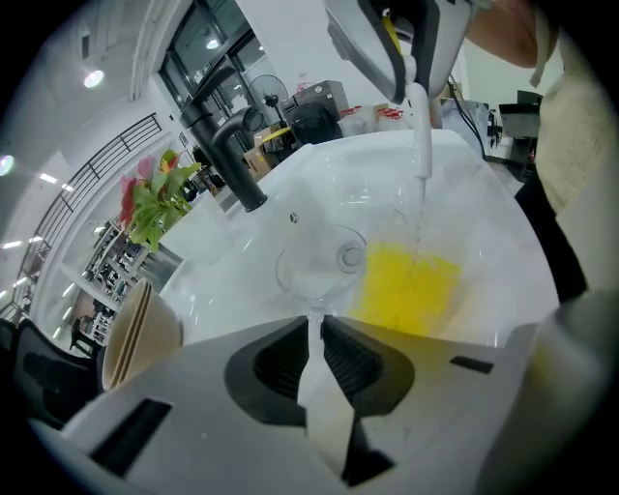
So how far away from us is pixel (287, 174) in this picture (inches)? About 11.2 inches
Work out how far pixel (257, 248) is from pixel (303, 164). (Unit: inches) About 8.9 inches
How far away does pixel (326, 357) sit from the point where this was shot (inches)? About 3.7 inches
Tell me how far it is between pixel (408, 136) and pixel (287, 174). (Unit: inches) About 10.9 inches
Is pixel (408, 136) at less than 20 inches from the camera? Yes
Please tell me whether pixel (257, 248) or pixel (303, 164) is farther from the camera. Pixel (303, 164)
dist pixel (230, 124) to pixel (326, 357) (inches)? About 9.4 inches
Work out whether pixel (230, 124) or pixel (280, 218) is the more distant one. Pixel (280, 218)
